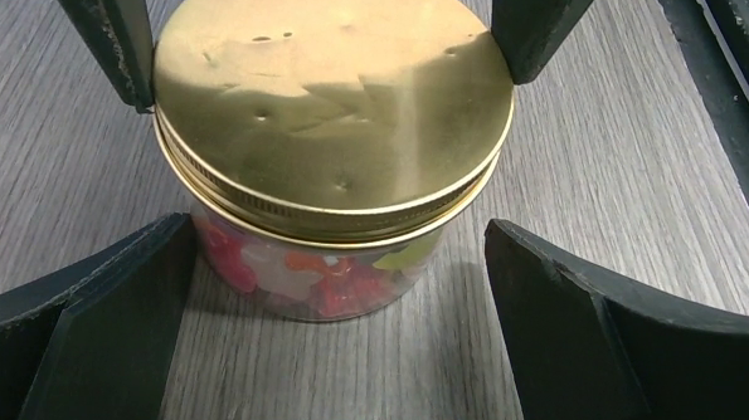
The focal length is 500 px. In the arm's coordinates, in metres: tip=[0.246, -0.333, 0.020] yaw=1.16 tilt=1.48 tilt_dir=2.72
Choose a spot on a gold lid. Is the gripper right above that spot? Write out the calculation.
Gold lid: at (335, 94)
Going straight down, the gripper lands at: (341, 227)
Gap right in the picture ≈ -0.005 m
Gap up in the picture ≈ 0.002 m
Picture right, in the arm's axes = (cos(yaw), sin(yaw)) = (cos(1.16), sin(1.16)) = (0.399, 0.917)
Picture up, in the arm's axes = (-sin(yaw), cos(yaw)) = (-0.917, 0.399)
Move = gap right × picture right + gap up × picture up = -0.005 × (0.399, 0.917) + 0.002 × (-0.917, 0.399) = (-0.004, -0.004) m
Goal = tip + move = (0.246, -0.333) + (-0.004, -0.004) = (0.242, -0.337) m
Distance to move = √((-0.004)² + (-0.004)²) = 0.006 m
Lined up (within 0.02 m)? 0.006 < 0.02, so yes
